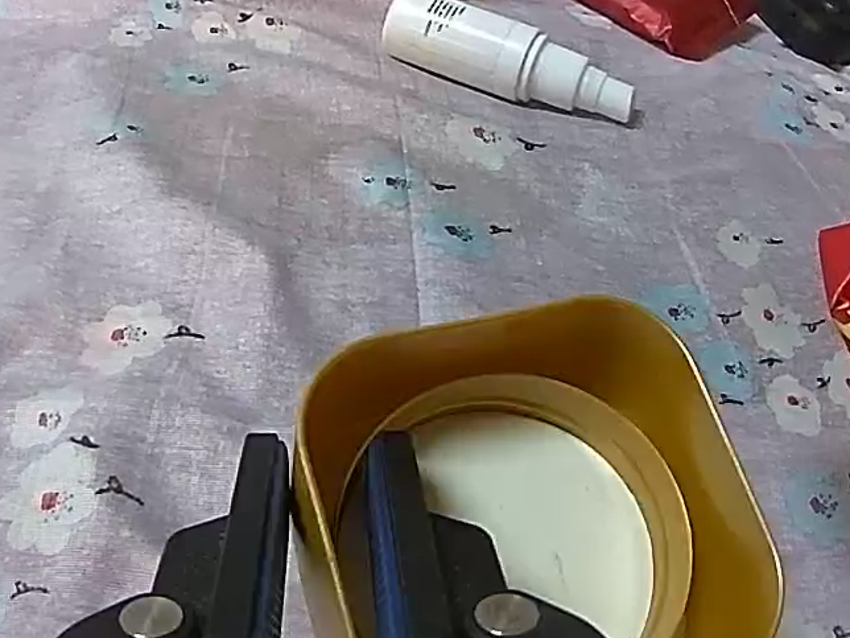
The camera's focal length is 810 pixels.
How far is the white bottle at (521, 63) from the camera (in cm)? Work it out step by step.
Real size: about 9.7 cm
Endpoints: (386, 16), (630, 102)
Size in the image = sqrt((630 - 386)^2 + (102 - 16)^2) = 259 px
Depth = focal length * real size / size in the image = 810 * 9.7 / 259 = 30.3 cm
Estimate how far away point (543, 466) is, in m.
0.126
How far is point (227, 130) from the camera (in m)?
0.270
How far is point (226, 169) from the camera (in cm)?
25.2
